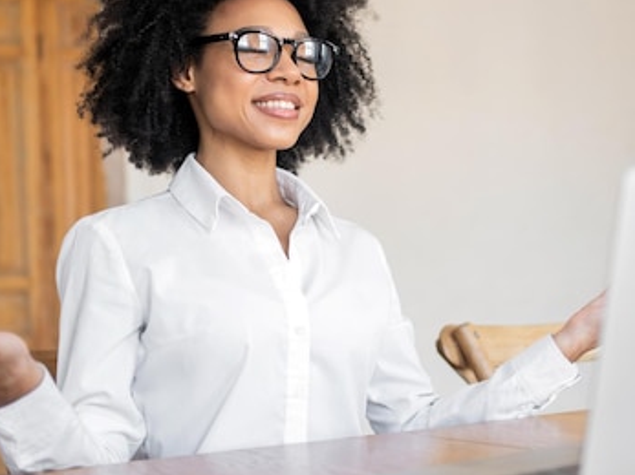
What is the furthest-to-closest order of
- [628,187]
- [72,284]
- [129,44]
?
1. [129,44]
2. [72,284]
3. [628,187]

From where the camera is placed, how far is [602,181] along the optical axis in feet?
20.7

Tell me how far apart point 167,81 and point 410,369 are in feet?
2.09

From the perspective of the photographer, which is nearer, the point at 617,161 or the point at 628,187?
the point at 628,187

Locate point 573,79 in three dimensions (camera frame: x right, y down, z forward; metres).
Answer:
(1.37, -0.84, 6.26)

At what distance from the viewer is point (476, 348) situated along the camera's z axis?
1.87m

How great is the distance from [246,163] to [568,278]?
14.9 ft

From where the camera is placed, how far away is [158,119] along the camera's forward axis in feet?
6.79

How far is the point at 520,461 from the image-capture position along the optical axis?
105 cm

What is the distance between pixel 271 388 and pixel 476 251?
432 centimetres

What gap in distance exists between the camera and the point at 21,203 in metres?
5.17

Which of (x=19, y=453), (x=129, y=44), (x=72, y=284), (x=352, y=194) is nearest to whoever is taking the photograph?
(x=19, y=453)

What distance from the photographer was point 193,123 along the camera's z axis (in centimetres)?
213

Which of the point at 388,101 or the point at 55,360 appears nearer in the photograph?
the point at 55,360

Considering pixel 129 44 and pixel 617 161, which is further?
pixel 617 161

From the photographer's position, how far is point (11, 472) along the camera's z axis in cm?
137

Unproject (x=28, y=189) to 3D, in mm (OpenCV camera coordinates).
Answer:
(-1237, -208, 5171)

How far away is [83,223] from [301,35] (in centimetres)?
46

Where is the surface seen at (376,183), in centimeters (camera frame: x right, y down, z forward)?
(28, -26, 568)

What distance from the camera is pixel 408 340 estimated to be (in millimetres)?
1906

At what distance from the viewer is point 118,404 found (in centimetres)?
160

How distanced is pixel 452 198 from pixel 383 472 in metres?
4.84

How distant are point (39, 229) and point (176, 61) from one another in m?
3.37
